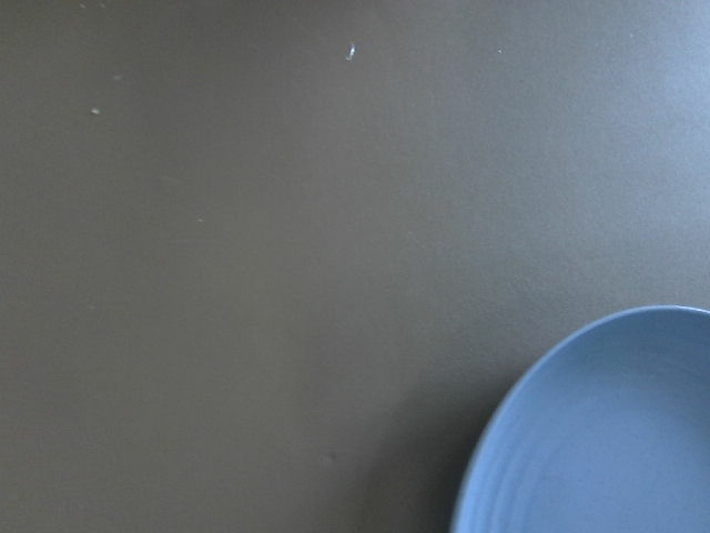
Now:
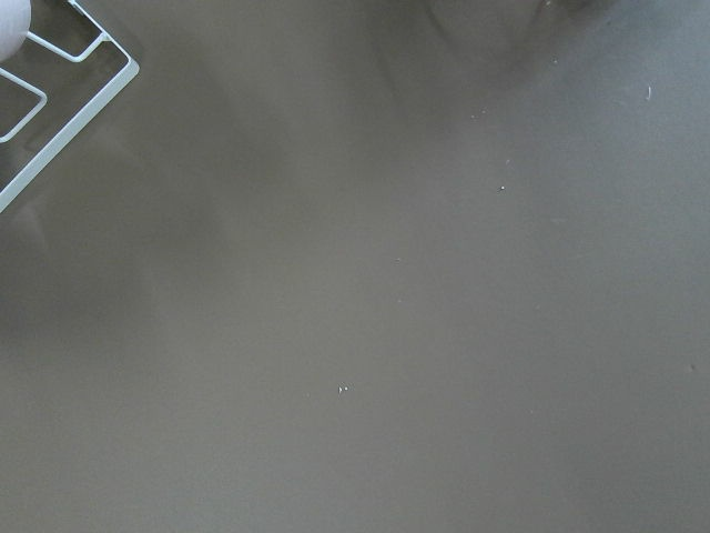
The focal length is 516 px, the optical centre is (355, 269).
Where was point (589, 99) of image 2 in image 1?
[264, 34]
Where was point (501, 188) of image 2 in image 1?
[95, 111]
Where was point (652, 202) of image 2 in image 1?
[326, 191]
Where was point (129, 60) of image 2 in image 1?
out of view
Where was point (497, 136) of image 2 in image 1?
[111, 39]
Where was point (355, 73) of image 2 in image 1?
out of view
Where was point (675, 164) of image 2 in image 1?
[367, 149]
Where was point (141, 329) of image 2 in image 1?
out of view
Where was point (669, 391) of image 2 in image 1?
[297, 493]
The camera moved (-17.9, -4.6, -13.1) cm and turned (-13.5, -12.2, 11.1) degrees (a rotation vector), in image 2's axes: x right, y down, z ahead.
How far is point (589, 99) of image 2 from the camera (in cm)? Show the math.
Same point in image 1: (264, 34)
Lens distortion: small
Corrected for the turn = (264, 34) rotated by (13.5, 12.2, -11.1) degrees = (308, -109)
Disparity in x = 308 - 589 = -281 px
Pixels from centre = 308 - 355 = -47 px
Depth = (focal length * move right - pixels from centre * move ahead) / disparity = (516 * (-17.9) - (-47) * (-13.1)) / (-281) = (-9236.4 - 615.7) / (-281) = -9852.1 / (-281) = 35.1 cm
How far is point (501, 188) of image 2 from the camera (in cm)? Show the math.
Same point in image 1: (95, 111)
Lens distortion: small
Corrected for the turn = (95, 111) rotated by (13.5, 12.2, -11.1) degrees = (168, 32)
Disparity in x = 168 - 501 = -333 px
Pixels from centre = 168 - 355 = -187 px
Depth = (focal length * move right - pixels from centre * move ahead) / disparity = (516 * (-17.9) - (-187) * (-13.1)) / (-333) = (-9236.4 - 2449.7) / (-333) = -11686.1 / (-333) = 35.1 cm
